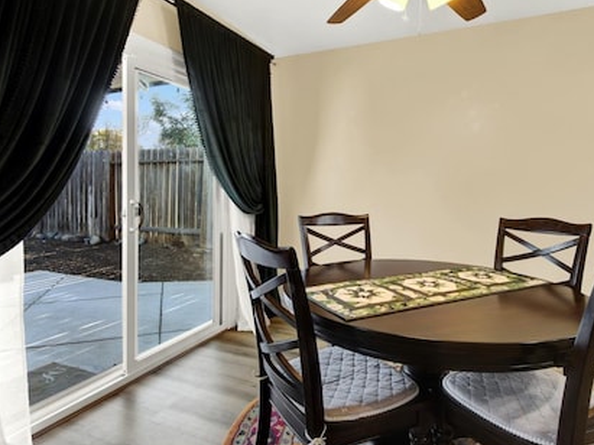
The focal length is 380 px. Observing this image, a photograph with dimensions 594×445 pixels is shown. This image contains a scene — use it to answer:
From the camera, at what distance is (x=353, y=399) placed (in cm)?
131

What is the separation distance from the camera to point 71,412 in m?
2.09

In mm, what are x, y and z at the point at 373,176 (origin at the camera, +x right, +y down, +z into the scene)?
(660, -398, 3234)

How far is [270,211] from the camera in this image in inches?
130

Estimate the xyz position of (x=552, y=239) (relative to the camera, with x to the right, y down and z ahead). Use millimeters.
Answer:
(1816, 111, 2668)

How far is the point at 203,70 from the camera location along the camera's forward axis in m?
2.56

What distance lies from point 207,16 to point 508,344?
2.61 m

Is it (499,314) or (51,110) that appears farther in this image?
(51,110)

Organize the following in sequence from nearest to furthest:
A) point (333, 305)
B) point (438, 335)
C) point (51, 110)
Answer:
point (438, 335)
point (333, 305)
point (51, 110)

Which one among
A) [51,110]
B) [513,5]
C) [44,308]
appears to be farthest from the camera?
[44,308]

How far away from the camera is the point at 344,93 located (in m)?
3.28

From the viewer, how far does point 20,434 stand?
5.86 ft

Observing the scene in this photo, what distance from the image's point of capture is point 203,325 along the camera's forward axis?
3.11 meters

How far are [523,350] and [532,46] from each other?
8.29ft

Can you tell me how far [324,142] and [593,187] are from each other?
204cm

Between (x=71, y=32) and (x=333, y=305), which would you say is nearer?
(x=333, y=305)

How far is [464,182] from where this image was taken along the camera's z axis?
2900mm

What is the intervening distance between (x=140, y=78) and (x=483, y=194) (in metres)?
2.55

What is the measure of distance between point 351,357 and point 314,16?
2320mm

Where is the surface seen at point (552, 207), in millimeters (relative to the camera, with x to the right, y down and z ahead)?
(1831, -114, 2671)

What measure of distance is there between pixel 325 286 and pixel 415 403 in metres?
0.53

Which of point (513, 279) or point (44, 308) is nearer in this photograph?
point (513, 279)

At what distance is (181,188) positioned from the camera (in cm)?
286
